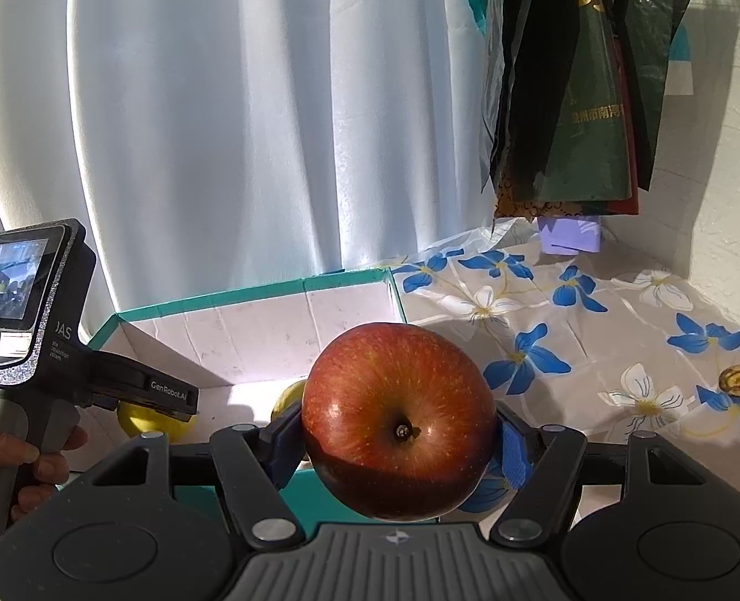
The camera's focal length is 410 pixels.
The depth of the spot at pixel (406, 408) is 4.3 inches.
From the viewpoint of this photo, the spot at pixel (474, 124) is 21.5 inches away.
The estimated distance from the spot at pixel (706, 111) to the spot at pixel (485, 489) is 19.5 inches.
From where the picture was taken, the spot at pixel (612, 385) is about 13.3 inches away.
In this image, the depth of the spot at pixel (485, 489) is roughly 10.8 inches.
